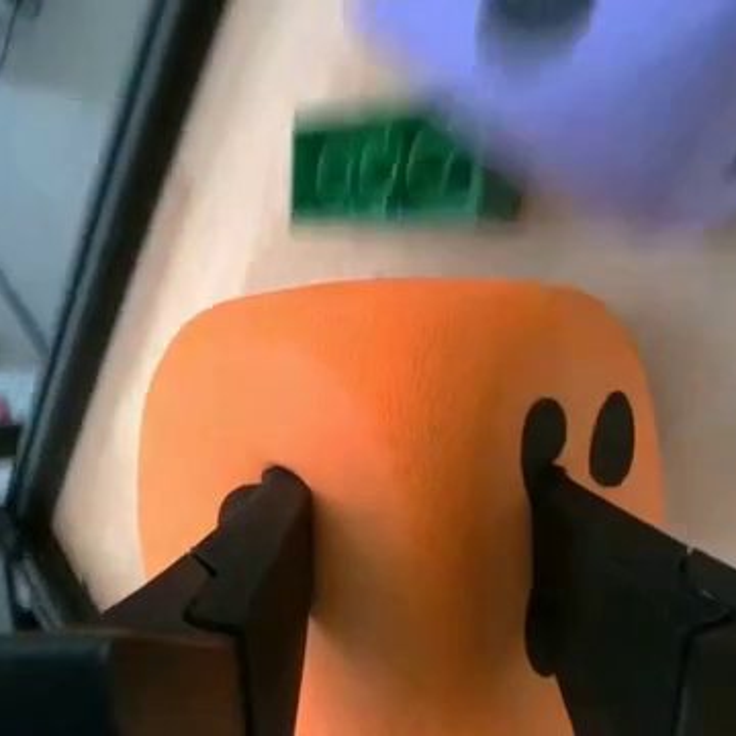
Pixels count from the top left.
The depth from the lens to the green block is 0.208 meters.
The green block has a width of 0.031 meters.
